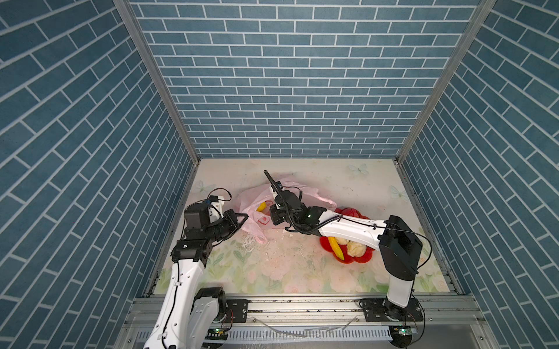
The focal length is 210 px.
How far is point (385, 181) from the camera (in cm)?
116.3
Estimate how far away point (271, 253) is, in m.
0.89
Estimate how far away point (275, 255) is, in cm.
88.6
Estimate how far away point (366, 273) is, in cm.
84.3
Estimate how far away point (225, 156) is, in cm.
126.0
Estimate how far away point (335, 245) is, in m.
0.86
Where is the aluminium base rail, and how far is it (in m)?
(249, 322), 0.737 m
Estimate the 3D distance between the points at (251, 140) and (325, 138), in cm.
40.5
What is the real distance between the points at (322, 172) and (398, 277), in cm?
71.6
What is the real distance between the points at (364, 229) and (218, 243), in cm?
43.1
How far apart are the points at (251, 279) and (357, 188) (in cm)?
67.0
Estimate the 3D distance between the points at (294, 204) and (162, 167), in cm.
67.0
